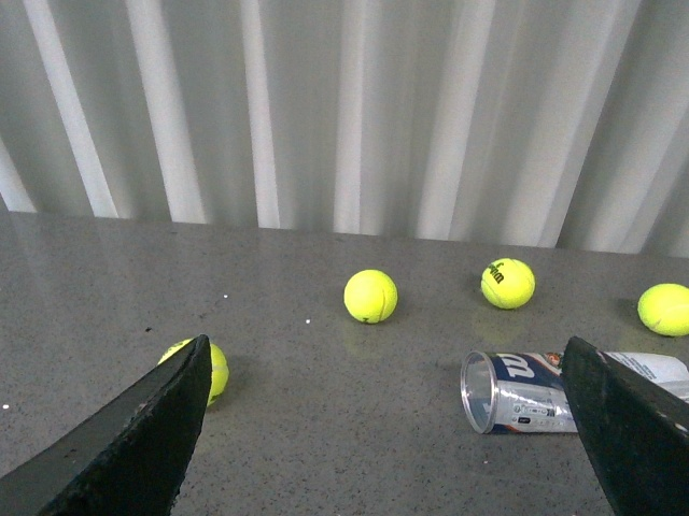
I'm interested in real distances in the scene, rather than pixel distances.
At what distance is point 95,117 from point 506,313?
697mm

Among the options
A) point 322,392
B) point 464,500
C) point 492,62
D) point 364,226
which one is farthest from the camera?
point 364,226

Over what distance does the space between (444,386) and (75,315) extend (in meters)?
0.462

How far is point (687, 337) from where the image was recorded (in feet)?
1.840

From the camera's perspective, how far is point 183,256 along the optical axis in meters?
0.678

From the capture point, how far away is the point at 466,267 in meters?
0.692

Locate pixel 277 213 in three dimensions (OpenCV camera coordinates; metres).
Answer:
(-0.117, -0.089, 0.753)

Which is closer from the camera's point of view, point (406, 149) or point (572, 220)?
point (406, 149)

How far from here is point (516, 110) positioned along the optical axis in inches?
25.97

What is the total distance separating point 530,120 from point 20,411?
75.3cm

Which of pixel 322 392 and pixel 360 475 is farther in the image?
pixel 322 392

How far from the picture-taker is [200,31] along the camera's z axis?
0.621 metres

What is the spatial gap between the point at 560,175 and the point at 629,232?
176 millimetres

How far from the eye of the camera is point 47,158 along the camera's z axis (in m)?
0.758

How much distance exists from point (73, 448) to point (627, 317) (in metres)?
0.686

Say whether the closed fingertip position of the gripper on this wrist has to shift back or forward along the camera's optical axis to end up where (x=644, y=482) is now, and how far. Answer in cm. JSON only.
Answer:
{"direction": "back", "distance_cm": 2.5}

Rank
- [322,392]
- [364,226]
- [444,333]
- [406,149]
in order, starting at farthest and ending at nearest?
[364,226] > [406,149] > [444,333] > [322,392]

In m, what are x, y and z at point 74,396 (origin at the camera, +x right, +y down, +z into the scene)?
(-0.273, 0.134, 0.432)

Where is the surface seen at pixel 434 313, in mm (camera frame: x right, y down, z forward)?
(122, 66, 583)

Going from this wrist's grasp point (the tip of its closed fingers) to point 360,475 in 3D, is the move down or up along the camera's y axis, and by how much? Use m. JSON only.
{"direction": "down", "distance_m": 0.164}

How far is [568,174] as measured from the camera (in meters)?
0.683

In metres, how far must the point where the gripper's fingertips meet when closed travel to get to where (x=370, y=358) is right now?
0.412

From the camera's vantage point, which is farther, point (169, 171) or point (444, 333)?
point (169, 171)

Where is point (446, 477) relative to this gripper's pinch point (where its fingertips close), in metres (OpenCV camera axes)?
(0.081, 0.167, 0.275)

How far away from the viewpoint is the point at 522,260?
2.367 ft

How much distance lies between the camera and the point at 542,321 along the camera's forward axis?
1.893ft

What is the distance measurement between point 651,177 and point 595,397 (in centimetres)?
73.8
